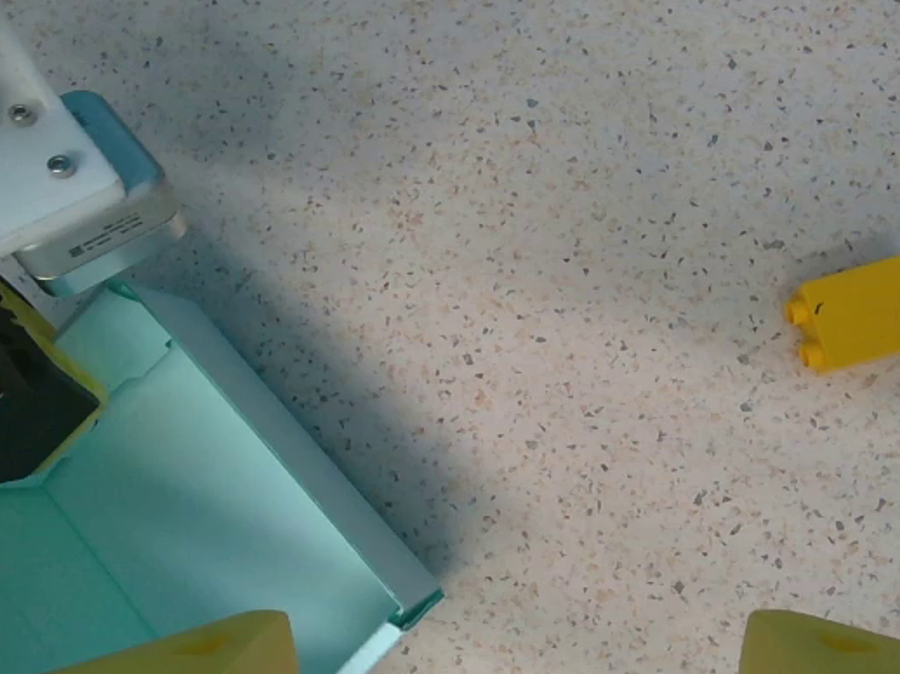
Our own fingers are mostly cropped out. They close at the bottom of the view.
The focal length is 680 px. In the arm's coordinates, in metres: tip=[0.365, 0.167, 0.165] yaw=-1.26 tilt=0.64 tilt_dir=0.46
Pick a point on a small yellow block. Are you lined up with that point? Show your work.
Small yellow block: at (864, 311)
Spot straight below the gripper: (565, 560)
Error right in the picture: about 0.104 m
Error up in the picture: about 0.081 m
Picture right, in the arm's axes = (cos(yaw), sin(yaw)) = (cos(-1.26), sin(-1.26)) = (0.306, -0.952)
Picture up, in the arm's axes = (-sin(yaw), cos(yaw)) = (0.952, 0.306)
Move = error right * picture right + error up * picture up = 0.104 * (0.306, -0.952) + 0.081 * (0.952, 0.306) = (0.109, -0.074) m
Goal = tip + move = (0.365, 0.167) + (0.109, -0.074) = (0.474, 0.093) m
Distance to move = sqrt(0.109^2 + (-0.074)^2) = 0.132 m
Lined up (within 0.02 m)? 0.132 >= 0.02, so no
